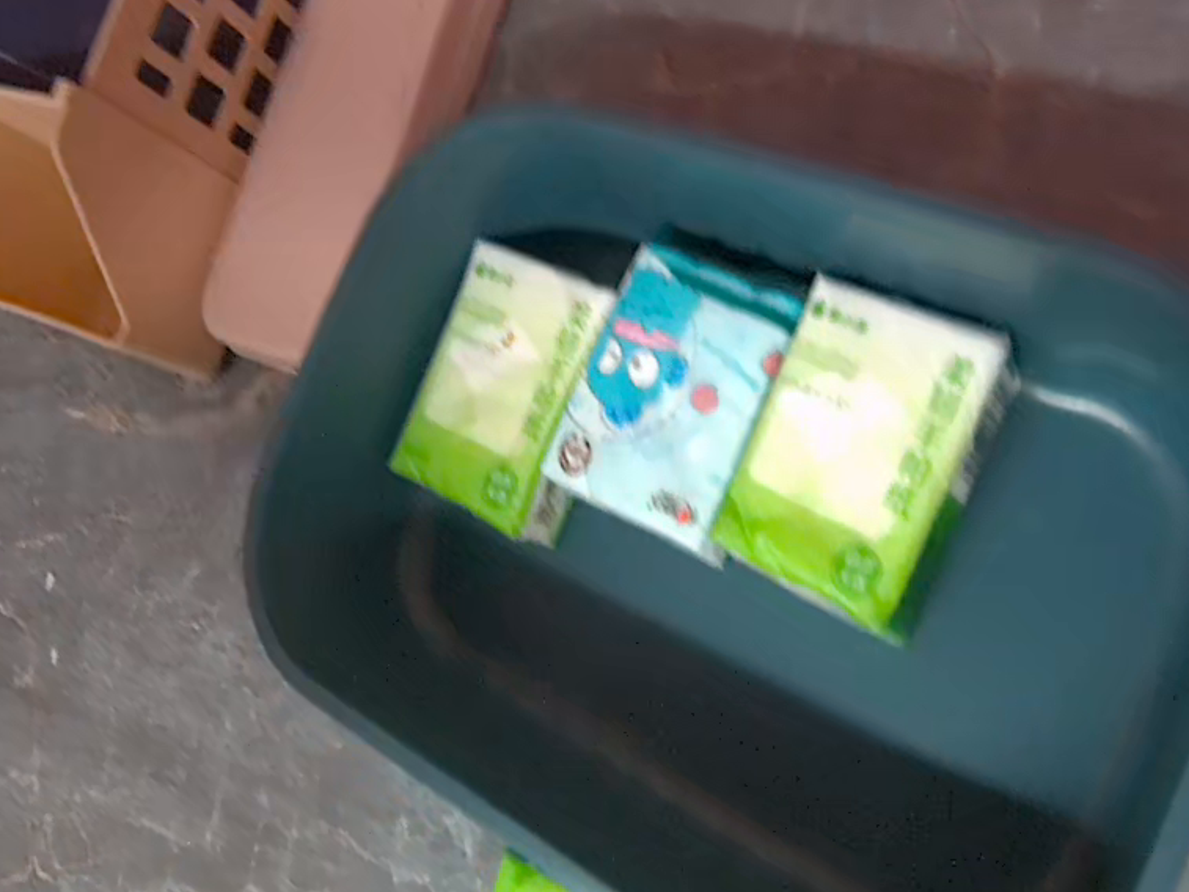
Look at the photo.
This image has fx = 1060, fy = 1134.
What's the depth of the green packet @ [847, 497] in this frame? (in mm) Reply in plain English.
I'd say 263mm.
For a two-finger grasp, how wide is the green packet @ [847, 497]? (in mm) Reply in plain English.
I'd say 54mm.
